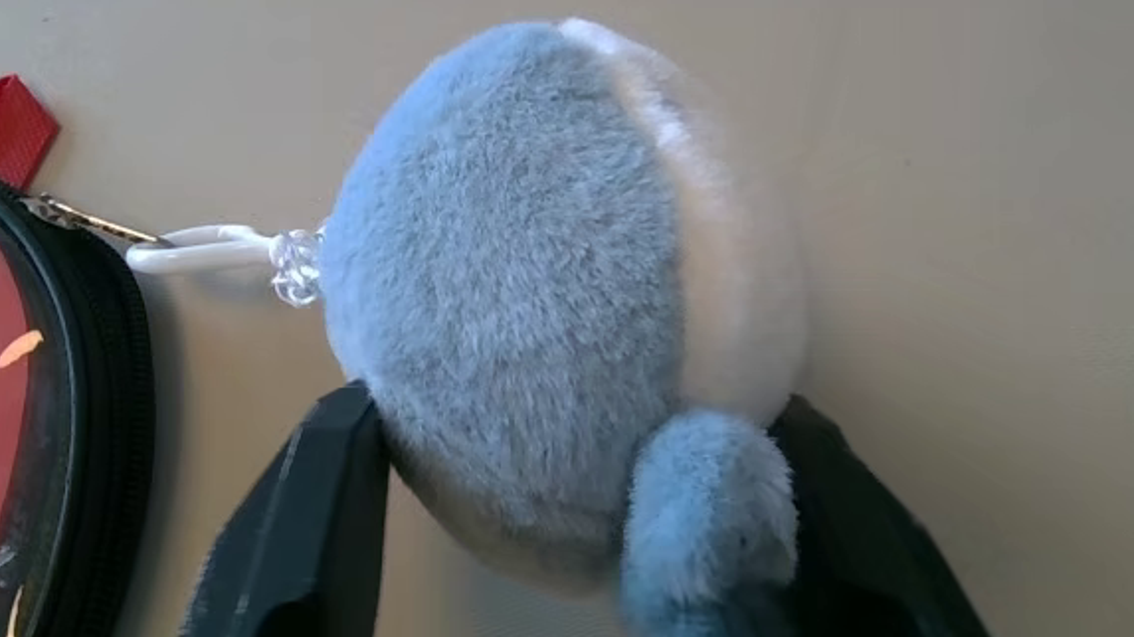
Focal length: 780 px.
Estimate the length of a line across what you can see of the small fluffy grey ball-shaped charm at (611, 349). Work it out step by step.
Actual size ≈ 5.7 cm
Edge pixels: (475, 554), (743, 153)
Size in the image = √((743 − 475)² + (554 − 153)²) = 482 px
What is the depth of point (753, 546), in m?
0.068
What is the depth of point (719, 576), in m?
0.067
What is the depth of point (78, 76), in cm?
20.8
